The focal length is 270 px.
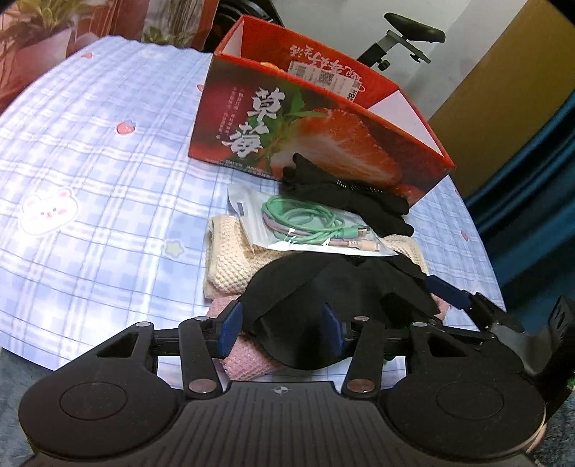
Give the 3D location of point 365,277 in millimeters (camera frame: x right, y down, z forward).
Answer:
(68, 28, 219)

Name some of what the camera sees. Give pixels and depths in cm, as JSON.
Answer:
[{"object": "cream knit cloth", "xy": [230, 259], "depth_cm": 19.7}, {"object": "pink knit cloth", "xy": [248, 359], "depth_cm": 16.0}, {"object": "red strawberry box", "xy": [316, 129], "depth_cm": 24.8}, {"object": "counter", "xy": [90, 172], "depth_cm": 21.4}]

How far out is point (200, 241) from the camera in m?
0.23

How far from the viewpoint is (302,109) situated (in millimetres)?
228

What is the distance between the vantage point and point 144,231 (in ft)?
0.70

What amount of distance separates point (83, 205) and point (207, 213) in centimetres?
12.4

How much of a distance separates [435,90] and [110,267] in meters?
1.12

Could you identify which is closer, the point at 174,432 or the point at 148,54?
the point at 174,432

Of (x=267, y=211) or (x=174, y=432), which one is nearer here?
(x=174, y=432)

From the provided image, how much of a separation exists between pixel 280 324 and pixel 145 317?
0.10 m

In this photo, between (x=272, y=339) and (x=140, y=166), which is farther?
(x=140, y=166)

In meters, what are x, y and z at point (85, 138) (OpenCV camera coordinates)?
(-0.228, -0.121, 0.229)

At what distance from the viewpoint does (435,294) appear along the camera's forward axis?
25.6 centimetres

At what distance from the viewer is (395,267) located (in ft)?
0.82

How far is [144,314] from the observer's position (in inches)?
7.06

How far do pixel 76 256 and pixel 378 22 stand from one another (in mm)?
1405

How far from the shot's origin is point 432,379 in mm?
57

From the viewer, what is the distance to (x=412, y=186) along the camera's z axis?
1.029ft
